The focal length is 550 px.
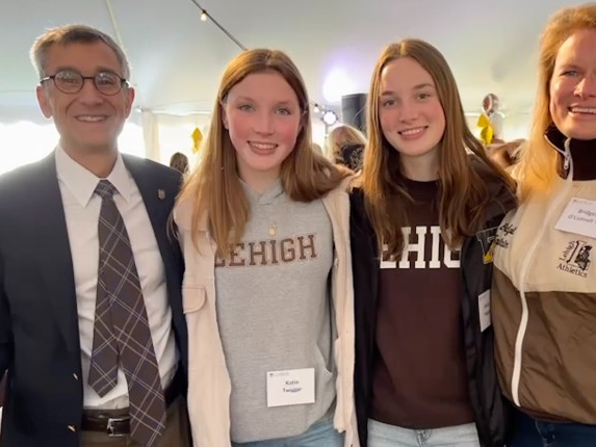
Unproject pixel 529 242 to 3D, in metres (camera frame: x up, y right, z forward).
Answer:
(-0.05, 0.57, 1.32)

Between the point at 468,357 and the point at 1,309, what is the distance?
1.16m

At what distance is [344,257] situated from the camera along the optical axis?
1.48 metres

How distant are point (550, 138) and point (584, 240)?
32 centimetres

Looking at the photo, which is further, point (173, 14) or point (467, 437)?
point (173, 14)

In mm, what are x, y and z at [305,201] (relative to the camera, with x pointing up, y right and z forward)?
(61, 21, 1501)

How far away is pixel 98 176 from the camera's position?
1.46m

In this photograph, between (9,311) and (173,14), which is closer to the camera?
(9,311)

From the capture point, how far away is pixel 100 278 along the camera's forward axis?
52.7 inches

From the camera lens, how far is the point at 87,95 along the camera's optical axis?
4.63 feet

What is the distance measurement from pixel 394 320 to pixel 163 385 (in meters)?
0.62

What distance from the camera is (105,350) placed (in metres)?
1.32

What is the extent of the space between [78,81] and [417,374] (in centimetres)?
115

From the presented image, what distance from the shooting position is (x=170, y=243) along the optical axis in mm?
1468

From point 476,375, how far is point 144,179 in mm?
1028

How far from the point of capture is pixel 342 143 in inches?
145

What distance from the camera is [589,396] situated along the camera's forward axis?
118cm

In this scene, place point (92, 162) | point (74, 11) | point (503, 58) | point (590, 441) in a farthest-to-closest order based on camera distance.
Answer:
point (503, 58)
point (74, 11)
point (92, 162)
point (590, 441)

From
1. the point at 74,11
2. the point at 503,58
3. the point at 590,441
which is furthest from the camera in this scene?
the point at 503,58

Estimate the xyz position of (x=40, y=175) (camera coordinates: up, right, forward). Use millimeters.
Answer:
(120, -636, 1397)

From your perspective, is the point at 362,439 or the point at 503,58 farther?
the point at 503,58

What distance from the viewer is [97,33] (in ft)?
4.81

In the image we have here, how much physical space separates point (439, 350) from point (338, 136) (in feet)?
8.35
